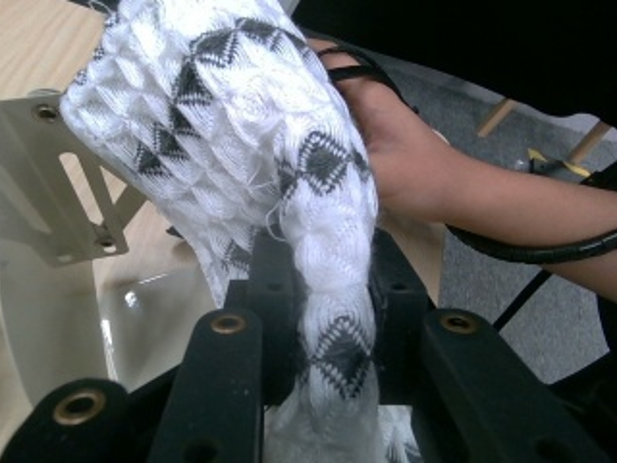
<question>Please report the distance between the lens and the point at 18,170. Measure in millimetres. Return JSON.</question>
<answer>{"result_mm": 141}</answer>
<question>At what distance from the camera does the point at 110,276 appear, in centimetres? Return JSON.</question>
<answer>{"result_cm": 26.6}</answer>
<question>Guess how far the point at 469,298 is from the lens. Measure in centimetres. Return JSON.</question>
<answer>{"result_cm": 121.8}</answer>
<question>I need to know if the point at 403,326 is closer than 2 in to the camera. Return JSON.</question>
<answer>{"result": false}</answer>
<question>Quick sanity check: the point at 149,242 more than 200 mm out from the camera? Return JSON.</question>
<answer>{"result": true}</answer>
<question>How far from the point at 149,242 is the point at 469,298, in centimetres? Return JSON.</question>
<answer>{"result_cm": 110.6}</answer>
